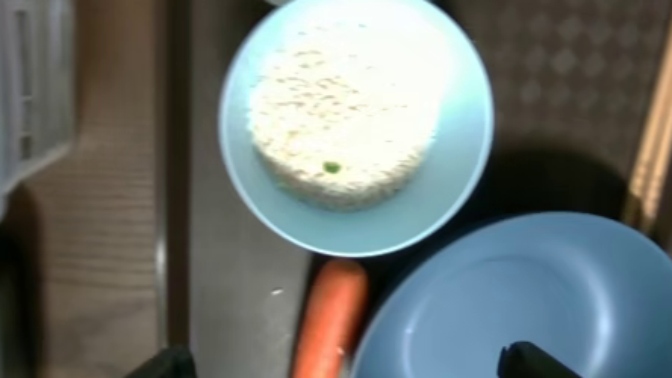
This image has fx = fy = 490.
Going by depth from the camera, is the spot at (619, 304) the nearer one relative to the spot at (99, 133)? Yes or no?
No

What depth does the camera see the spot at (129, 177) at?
~255 mm

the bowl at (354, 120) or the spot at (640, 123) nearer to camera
The bowl at (354, 120)

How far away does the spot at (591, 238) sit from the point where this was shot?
~257 mm

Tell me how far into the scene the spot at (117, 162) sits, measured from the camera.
~253 mm

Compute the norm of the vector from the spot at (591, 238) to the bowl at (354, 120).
~141 mm

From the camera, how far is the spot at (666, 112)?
~274 mm

